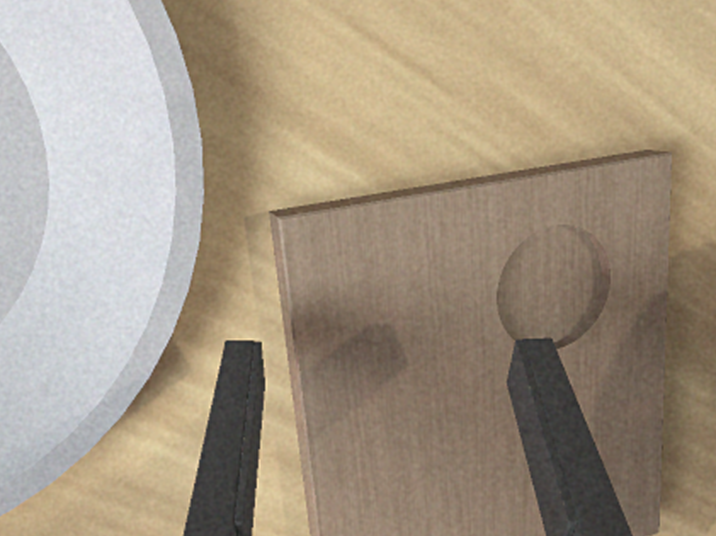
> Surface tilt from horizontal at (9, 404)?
23 degrees.
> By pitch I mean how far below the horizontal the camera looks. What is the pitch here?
66 degrees.
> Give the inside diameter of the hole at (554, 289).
1.2 inches.
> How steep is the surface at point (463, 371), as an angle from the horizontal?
0 degrees.
